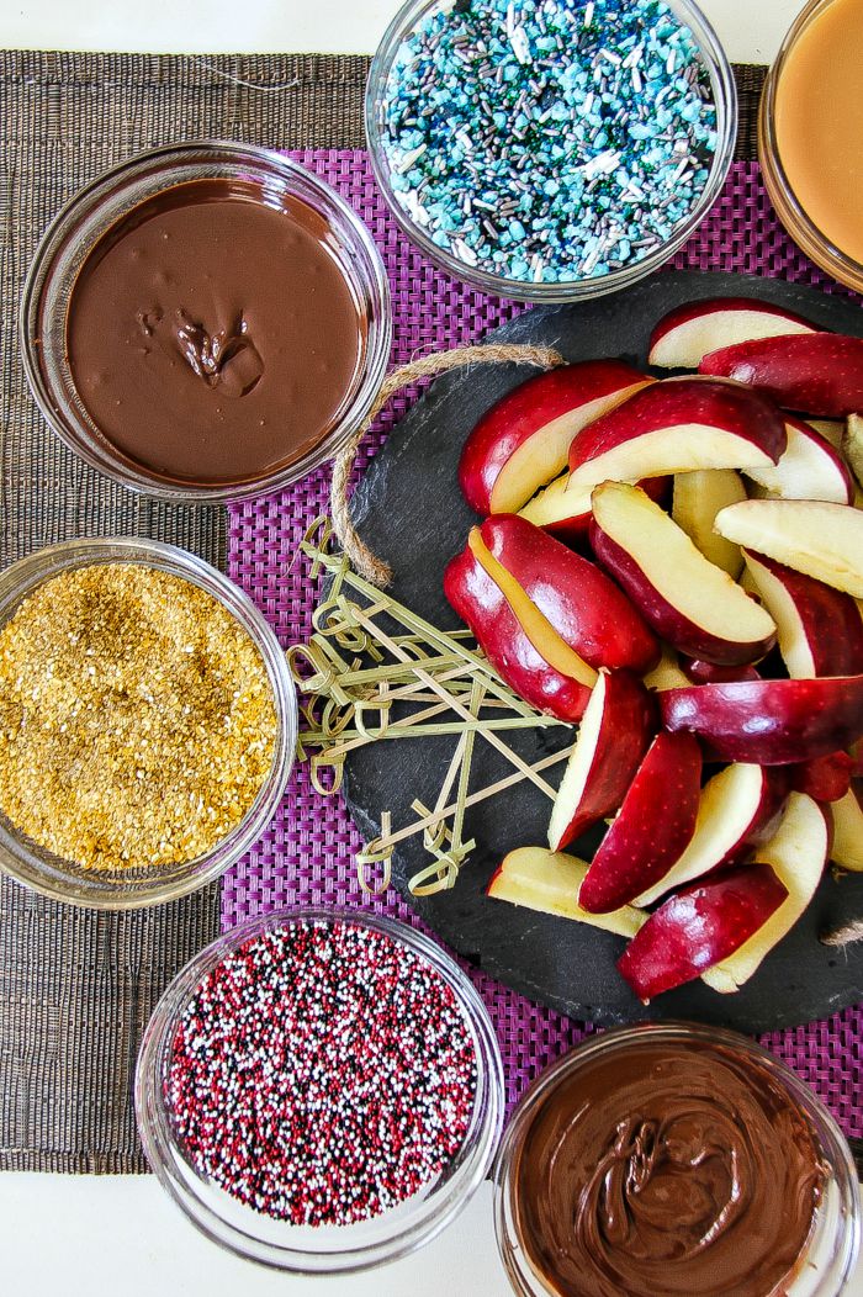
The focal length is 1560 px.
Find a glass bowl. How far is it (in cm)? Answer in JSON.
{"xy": [284, 1233], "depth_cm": 50.1}
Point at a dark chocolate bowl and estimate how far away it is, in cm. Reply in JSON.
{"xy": [126, 216], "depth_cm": 50.3}
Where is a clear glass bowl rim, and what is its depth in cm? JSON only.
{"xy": [73, 229], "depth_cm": 50.5}
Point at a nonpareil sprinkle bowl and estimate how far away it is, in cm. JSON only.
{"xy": [278, 1070], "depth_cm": 49.0}
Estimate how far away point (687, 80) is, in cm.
48.3
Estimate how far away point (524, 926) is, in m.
0.500
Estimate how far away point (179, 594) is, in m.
0.492
